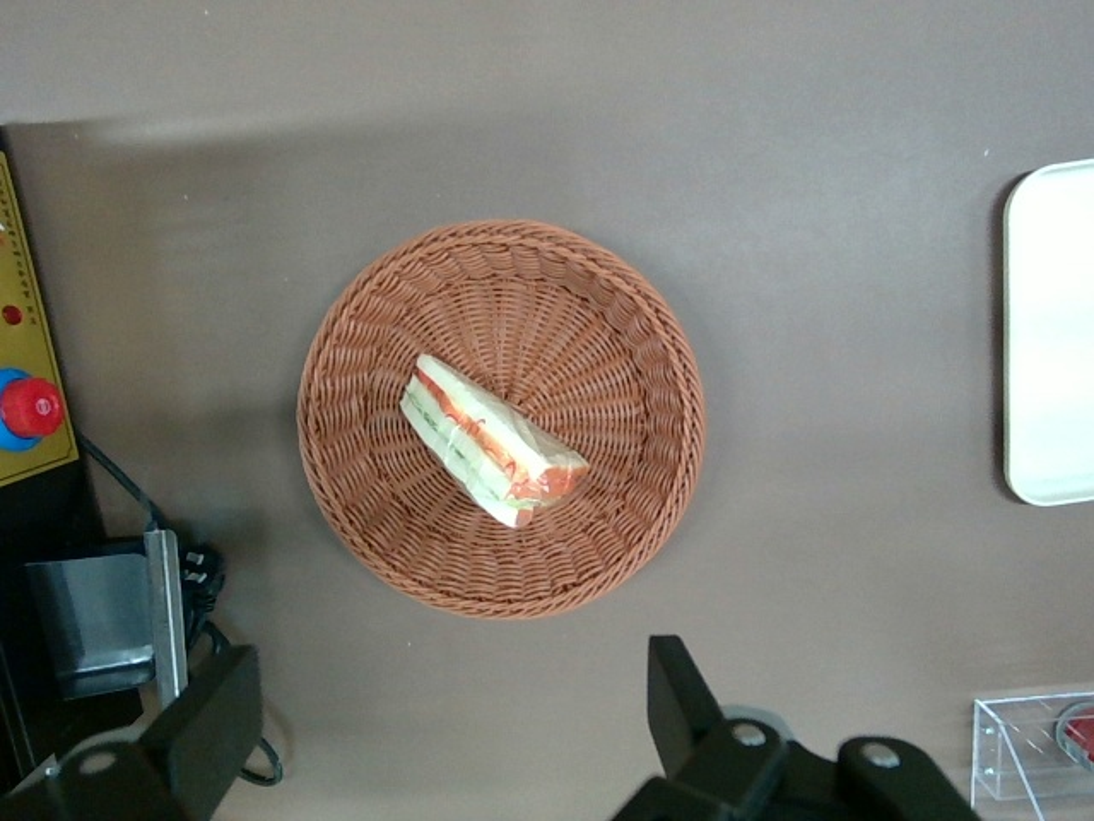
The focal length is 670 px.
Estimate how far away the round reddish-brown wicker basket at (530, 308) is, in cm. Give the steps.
Actual span ≈ 29.4 cm
Opposite edges: (298, 419), (703, 419)
Apparent span = 703 - 298 = 405 px
Distance from the camera = focal length · actual span / apparent span = 670 · 29.4 / 405 = 48.6 cm
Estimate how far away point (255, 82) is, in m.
0.49
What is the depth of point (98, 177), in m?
0.50
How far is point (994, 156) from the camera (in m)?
0.50
